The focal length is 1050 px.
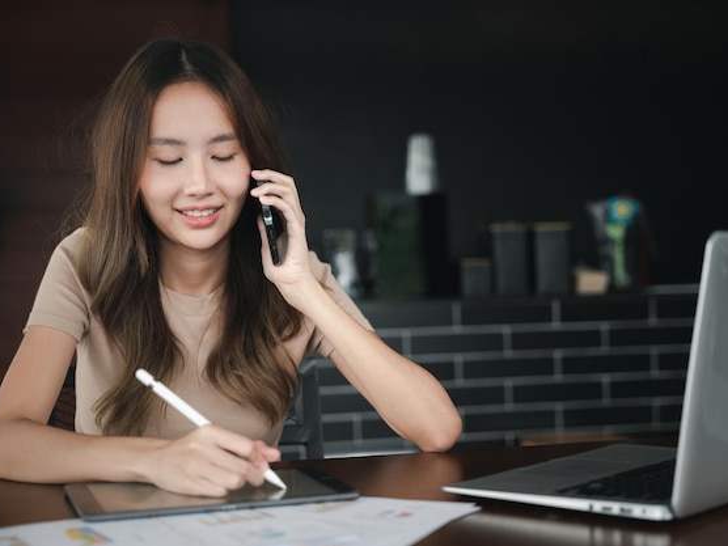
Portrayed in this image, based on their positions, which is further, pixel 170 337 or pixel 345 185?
pixel 345 185

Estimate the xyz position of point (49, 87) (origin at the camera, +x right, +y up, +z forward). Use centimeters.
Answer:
(-120, 71, 403)

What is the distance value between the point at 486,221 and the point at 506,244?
51 centimetres

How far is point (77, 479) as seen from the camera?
4.29ft

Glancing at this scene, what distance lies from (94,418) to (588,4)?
3214 mm

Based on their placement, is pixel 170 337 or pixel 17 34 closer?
pixel 170 337

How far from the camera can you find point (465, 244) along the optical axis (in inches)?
169

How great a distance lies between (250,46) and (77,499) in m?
3.24

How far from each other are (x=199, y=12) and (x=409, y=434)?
2769 mm

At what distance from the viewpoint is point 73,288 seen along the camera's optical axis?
1.74 meters

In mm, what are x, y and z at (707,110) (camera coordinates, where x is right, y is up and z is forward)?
(1440, 680, 4383)

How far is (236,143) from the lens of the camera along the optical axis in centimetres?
178

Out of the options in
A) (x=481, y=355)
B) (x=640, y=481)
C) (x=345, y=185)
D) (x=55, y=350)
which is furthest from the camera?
(x=345, y=185)

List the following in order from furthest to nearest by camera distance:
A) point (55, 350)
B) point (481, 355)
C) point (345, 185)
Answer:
point (345, 185) → point (481, 355) → point (55, 350)

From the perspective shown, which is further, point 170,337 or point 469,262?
point 469,262

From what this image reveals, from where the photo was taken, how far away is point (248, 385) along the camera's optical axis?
1.76 m

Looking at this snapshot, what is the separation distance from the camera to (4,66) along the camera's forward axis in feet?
13.1

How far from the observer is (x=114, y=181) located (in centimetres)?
176

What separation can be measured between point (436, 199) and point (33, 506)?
2.92 metres

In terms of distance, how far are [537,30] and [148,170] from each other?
291cm

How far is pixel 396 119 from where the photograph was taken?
4.28 metres

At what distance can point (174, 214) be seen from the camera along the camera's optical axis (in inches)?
69.0

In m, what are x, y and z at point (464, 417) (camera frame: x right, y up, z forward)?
(0.35, -0.50, 3.63)
